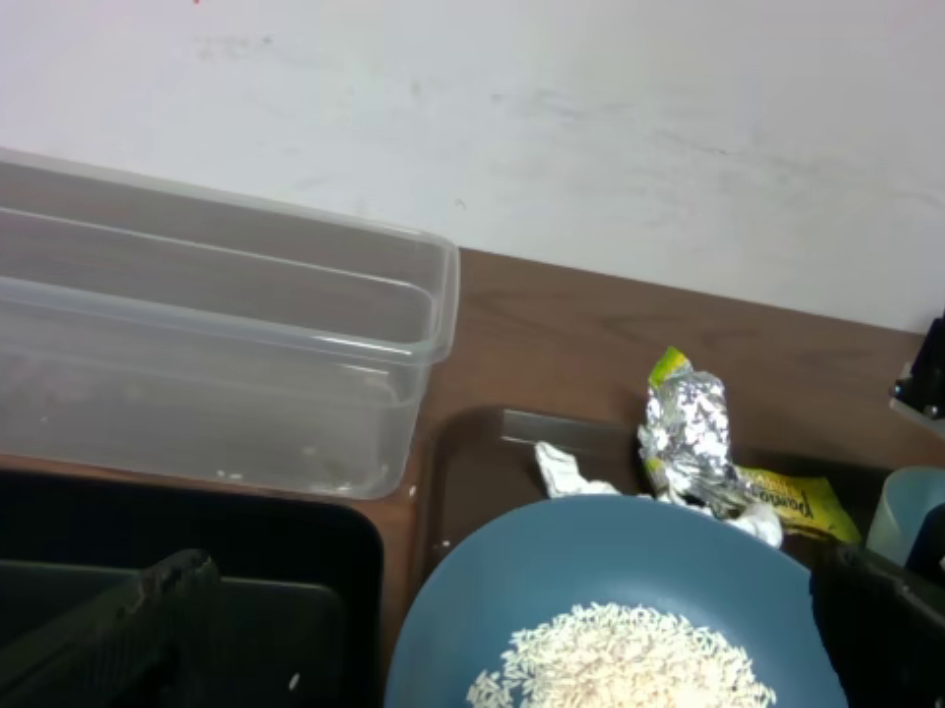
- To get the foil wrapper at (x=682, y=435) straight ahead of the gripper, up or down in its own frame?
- Down.
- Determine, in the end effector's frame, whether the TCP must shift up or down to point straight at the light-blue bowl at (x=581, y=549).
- Down.
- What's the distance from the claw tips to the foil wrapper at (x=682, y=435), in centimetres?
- 29 centimeters.
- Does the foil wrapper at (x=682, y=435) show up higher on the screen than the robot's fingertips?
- Yes.
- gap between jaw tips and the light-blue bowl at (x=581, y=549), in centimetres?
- 20 centimeters.
